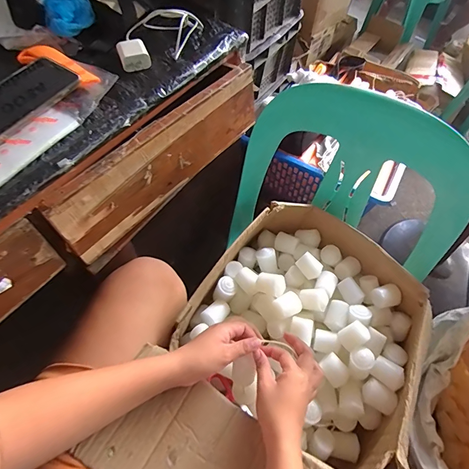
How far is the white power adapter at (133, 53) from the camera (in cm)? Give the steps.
Edges: (127, 39), (139, 71)
True size ≈ 5.6 cm
Apparent size = √((139 - 127)² + (71 - 39)²) = 34 px
Focal length ≈ 340 px
Depth = focal length · true size / apparent size = 340 · 5.6 / 34 = 56.0 cm
